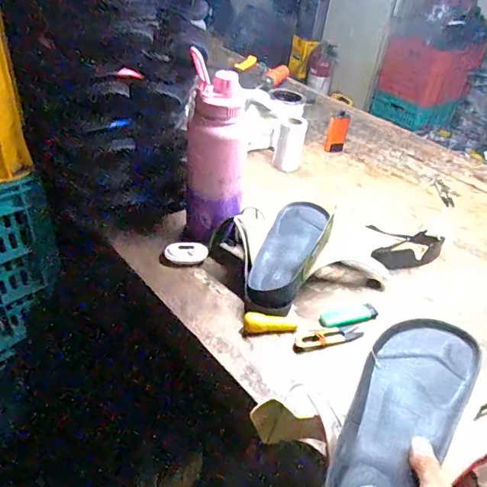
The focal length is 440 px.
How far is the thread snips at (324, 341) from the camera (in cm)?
58.5
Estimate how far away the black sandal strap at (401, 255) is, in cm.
73.5
